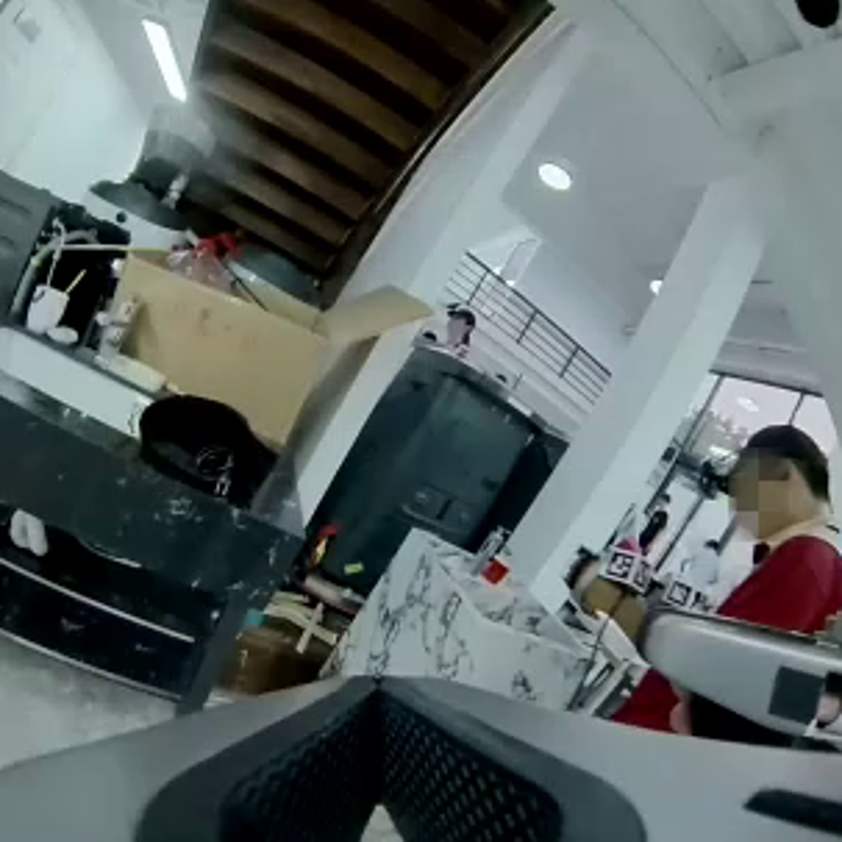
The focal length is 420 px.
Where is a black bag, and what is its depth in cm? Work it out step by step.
Location: (201, 440)
Edges: (142, 413), (264, 474)
Apparent span = √((264 − 142)² + (474 − 413)²) = 136 px
Actual span ≈ 20.5 cm
Distance = focal length × actual span / apparent span = 420 × 20.5 / 136 = 63.3 cm
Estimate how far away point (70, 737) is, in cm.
79.6
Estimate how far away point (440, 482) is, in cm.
150.3
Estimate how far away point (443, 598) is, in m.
0.978
